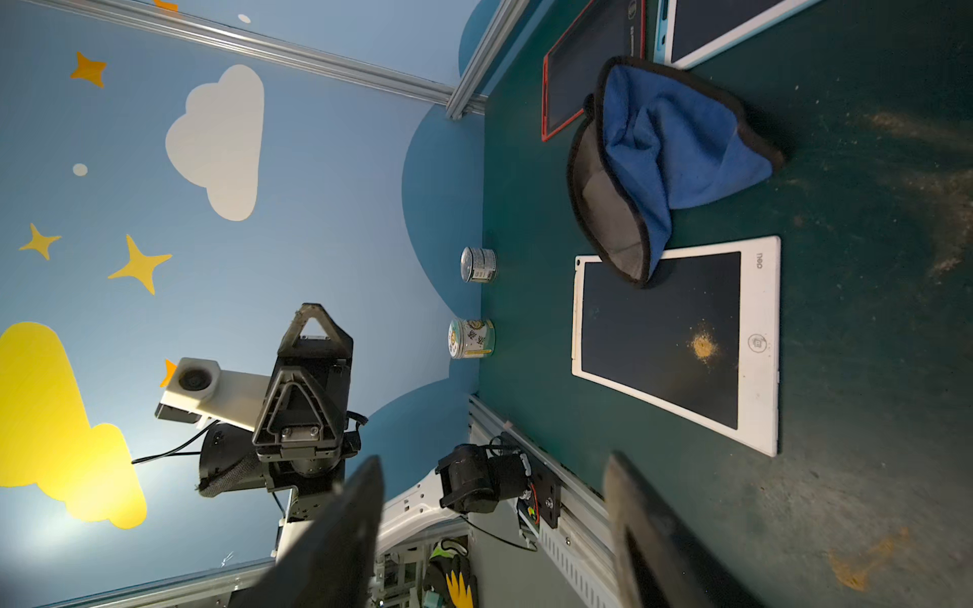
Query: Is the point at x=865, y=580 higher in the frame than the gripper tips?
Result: No.
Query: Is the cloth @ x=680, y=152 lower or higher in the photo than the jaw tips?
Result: Higher.
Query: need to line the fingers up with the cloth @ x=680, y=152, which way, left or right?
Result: Right.
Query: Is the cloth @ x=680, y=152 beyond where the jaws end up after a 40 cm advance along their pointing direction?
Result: No.
